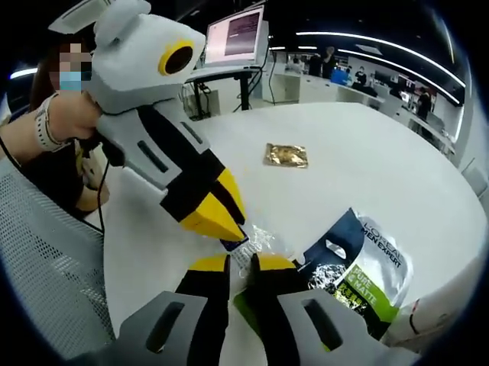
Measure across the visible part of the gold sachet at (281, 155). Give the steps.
Physical span ≈ 6.5 cm
Edges: (265, 154), (307, 157)
Apparent span = √((307 - 265)² + (157 - 154)²) = 42 px
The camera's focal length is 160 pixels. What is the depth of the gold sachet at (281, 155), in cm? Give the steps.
Distance from the camera = focal length × physical span / apparent span = 160 × 6.5 / 42 = 24.8 cm
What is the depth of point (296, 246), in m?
0.13
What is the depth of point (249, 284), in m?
0.11
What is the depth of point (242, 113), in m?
0.41
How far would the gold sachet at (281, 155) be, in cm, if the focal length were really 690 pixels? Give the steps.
Distance from the camera = focal length × physical span / apparent span = 690 × 6.5 / 42 = 106.8 cm
